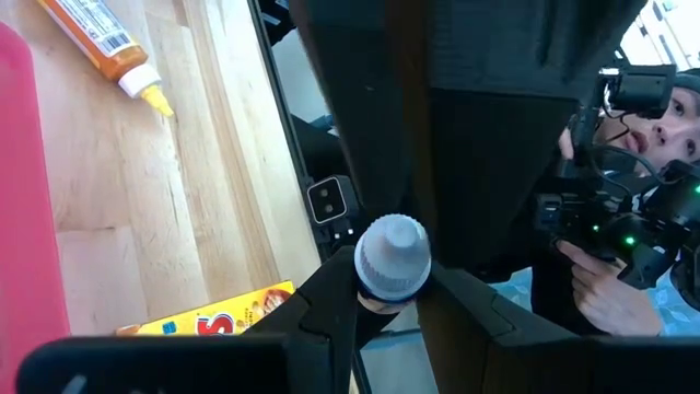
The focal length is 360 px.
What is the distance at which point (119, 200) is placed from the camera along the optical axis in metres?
0.252

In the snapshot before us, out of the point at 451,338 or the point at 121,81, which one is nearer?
the point at 451,338

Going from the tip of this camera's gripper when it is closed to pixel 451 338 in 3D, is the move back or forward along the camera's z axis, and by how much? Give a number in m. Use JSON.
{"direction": "back", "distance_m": 0.035}

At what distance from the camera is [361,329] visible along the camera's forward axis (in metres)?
0.754

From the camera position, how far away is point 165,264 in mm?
262

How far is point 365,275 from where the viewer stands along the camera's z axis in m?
0.086

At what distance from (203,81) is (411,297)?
34.1cm

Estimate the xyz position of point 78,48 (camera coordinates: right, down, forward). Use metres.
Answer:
(-0.207, -0.114, 0.264)

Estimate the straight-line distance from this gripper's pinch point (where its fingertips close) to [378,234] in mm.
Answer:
28

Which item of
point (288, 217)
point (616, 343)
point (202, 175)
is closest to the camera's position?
point (616, 343)

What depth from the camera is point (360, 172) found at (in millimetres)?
102

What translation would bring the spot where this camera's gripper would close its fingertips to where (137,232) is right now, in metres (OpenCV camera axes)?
(-0.166, 0.004, 0.144)

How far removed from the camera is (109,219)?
0.796 feet

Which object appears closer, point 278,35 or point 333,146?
point 278,35

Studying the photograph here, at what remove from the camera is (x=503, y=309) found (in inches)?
2.67

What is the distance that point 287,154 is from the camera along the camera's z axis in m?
0.413

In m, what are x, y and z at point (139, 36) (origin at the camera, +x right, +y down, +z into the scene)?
(-0.189, -0.145, 0.310)

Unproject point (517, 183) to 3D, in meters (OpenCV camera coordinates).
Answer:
(0.028, -0.003, 0.060)

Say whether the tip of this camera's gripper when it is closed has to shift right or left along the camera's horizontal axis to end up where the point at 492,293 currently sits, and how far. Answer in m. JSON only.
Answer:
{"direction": "right", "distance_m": 0.019}

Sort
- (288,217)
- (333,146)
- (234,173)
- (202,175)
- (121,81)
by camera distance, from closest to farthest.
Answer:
(121,81) → (202,175) → (234,173) → (288,217) → (333,146)

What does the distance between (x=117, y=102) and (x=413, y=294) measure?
0.955 feet

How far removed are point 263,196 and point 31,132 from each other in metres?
0.204

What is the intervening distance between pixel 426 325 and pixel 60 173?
0.255 metres

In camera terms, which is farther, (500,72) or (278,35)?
(278,35)

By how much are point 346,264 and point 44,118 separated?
10.06 inches

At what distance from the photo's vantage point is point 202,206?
0.993 feet

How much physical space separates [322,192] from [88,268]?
220 mm
